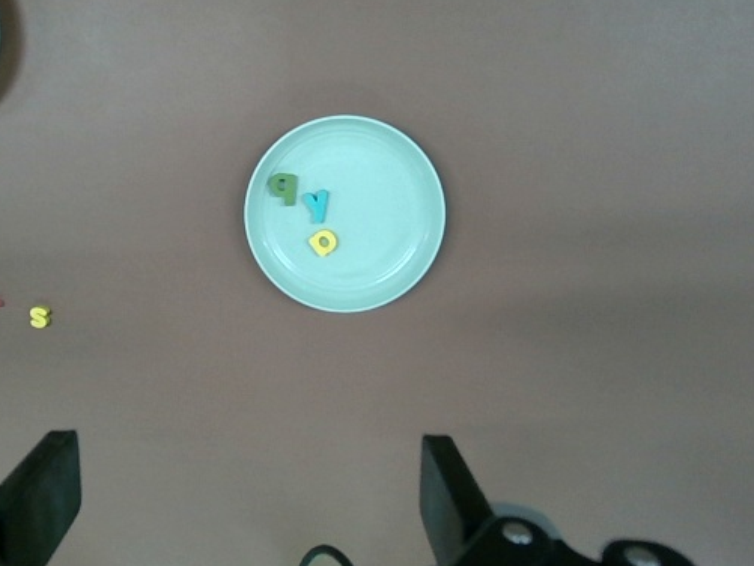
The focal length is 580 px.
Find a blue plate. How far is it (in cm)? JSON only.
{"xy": [348, 262], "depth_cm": 61.2}
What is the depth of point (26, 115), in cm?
61.8
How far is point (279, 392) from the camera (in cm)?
65.8
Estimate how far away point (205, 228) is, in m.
0.624
